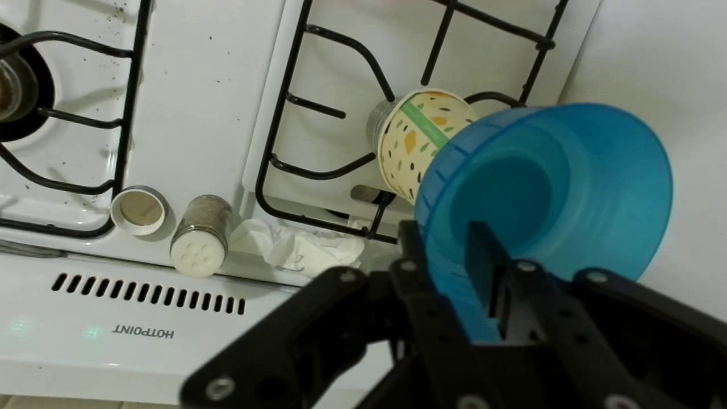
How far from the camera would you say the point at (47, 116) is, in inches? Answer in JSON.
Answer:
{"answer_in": 14.3}
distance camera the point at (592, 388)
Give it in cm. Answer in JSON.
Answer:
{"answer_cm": 7.2}
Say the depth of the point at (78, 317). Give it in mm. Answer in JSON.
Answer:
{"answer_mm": 339}
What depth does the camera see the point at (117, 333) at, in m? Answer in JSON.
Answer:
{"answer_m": 0.341}
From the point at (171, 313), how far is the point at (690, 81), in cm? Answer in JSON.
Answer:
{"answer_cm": 48.3}
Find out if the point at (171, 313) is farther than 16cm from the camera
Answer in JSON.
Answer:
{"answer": true}
